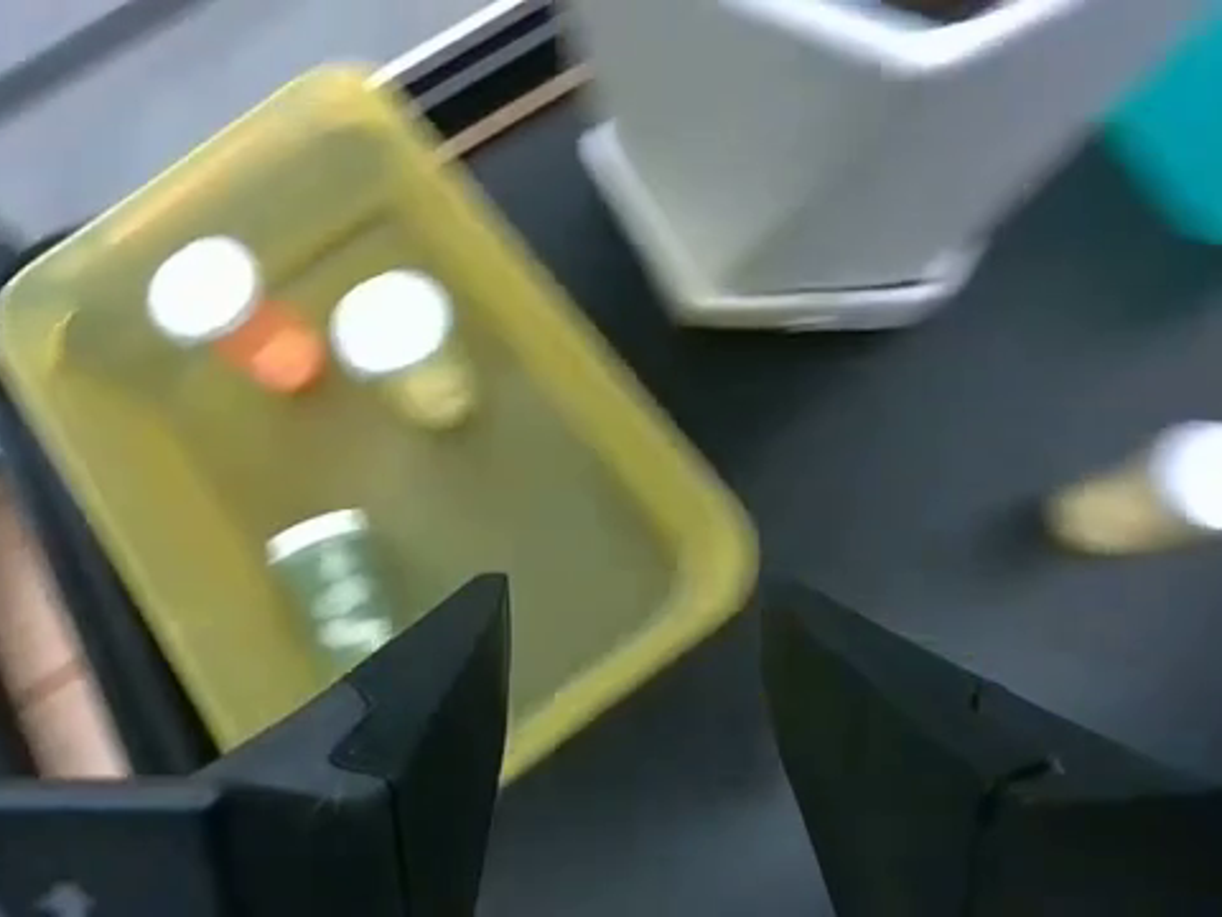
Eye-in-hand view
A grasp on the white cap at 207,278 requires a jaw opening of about 3.4 cm.
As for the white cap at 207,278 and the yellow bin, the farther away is the yellow bin.
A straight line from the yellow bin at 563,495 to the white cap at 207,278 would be 13.1 cm long.
